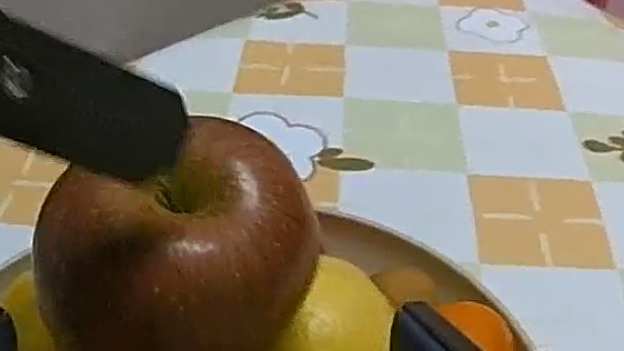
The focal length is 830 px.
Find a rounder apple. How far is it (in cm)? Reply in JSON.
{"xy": [171, 281], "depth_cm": 16.1}
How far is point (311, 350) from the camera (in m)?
0.202
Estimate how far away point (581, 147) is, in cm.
35.0
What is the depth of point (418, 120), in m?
0.378
